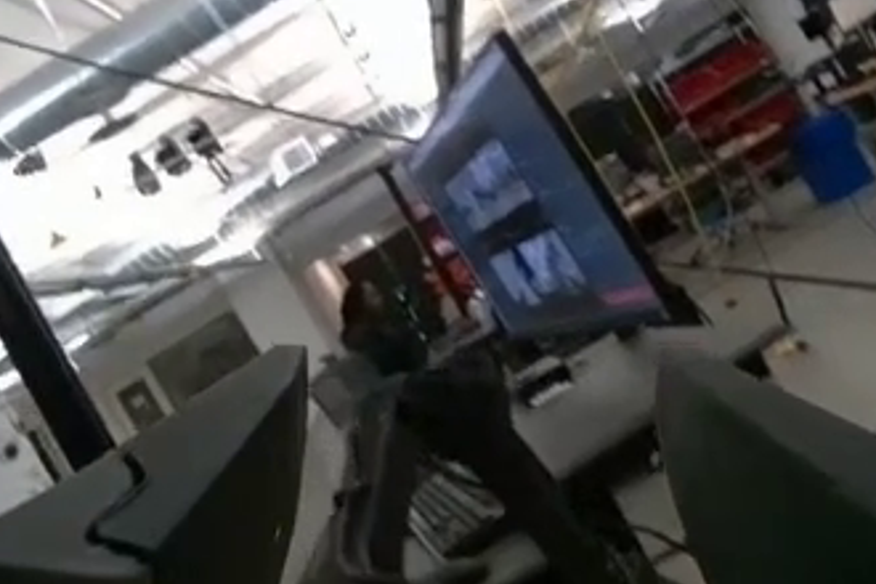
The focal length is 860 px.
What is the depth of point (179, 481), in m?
0.068
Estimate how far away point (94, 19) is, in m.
3.935
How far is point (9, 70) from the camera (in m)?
3.879
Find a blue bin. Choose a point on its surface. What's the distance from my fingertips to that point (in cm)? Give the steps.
Where the fingertips would meet: pixel (484, 379), depth: about 10.9 cm
Blue bin: pixel (834, 165), depth: about 505.6 cm
Ahead = object depth - fingertip depth = 505.6 - 10.9 = 494.7 cm
Right of the fingertips: about 254.6 cm
Down from the fingertips: about -41.2 cm
Straight-line distance = sqrt(ahead^2 + right^2 + down^2) = sqrt(494.7^2 + 254.6^2 + (-41.2)^2) = 557.9 cm
